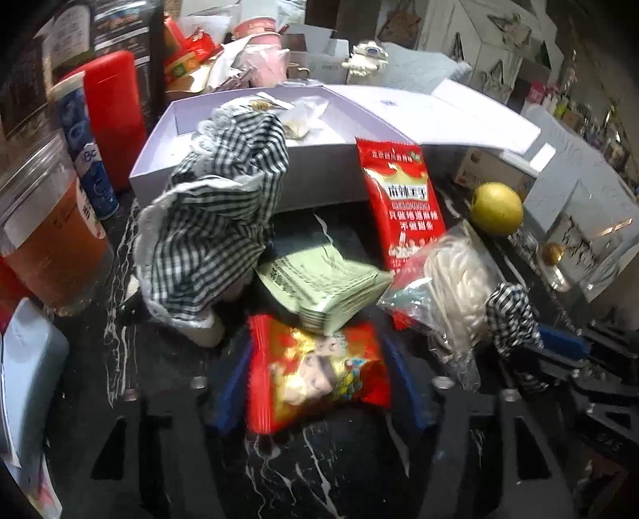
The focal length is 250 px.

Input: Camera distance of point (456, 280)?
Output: 12.8 cm
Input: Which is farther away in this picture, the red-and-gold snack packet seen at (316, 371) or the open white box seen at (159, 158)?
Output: the open white box
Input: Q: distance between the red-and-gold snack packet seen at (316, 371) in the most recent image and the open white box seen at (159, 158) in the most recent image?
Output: 23.1 cm
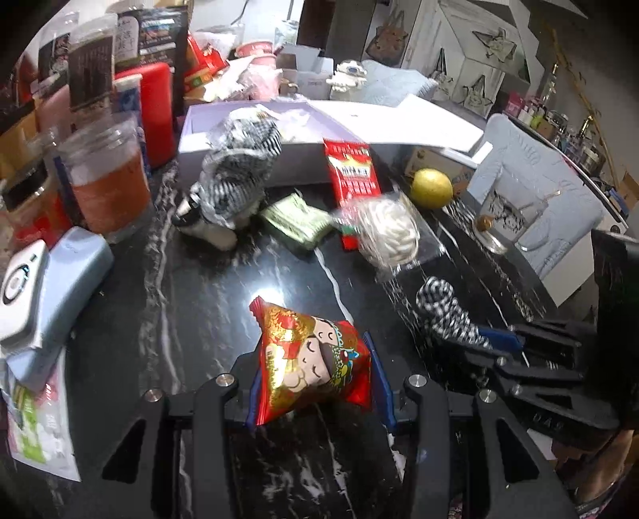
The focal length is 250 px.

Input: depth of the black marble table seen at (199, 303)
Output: 16.6 cm
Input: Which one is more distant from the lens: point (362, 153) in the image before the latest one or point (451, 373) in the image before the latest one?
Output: point (362, 153) in the image before the latest one
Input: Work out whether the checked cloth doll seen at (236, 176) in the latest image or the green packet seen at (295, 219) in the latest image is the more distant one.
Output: the green packet
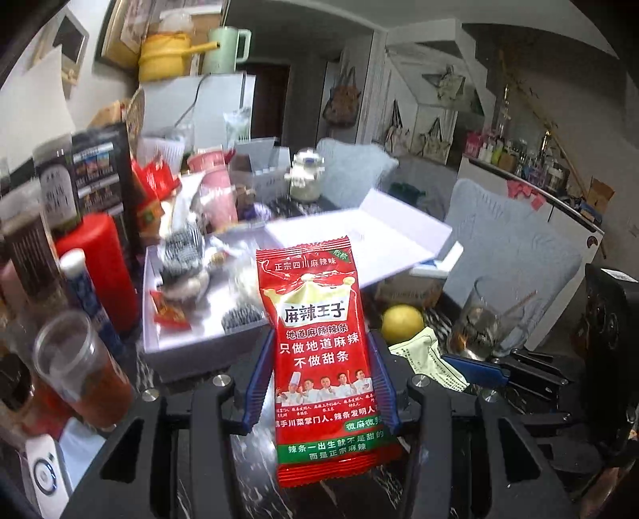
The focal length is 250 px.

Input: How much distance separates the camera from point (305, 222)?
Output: 45.7 cm
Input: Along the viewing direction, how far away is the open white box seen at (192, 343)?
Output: 21.7 cm
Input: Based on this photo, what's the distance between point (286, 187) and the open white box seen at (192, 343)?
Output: 64.6 cm
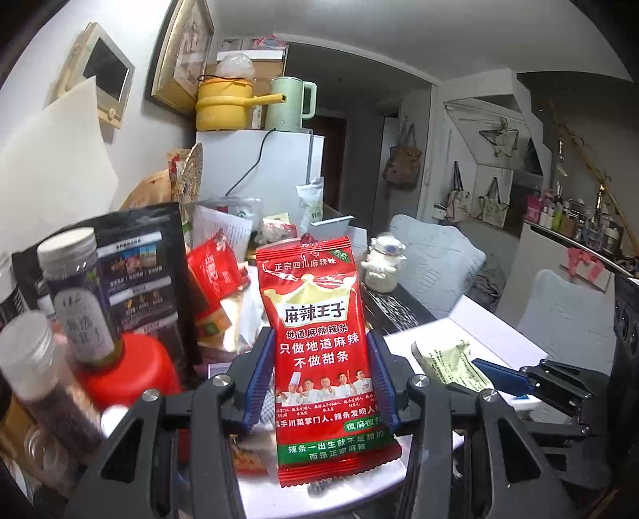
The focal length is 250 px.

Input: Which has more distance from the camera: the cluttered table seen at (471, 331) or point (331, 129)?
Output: point (331, 129)
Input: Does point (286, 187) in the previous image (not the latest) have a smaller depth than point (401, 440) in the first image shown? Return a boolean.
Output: false
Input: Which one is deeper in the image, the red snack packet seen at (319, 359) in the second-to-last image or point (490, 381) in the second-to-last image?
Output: point (490, 381) in the second-to-last image
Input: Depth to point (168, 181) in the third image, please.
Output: 41.6 cm
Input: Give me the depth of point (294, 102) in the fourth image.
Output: 81.1 cm
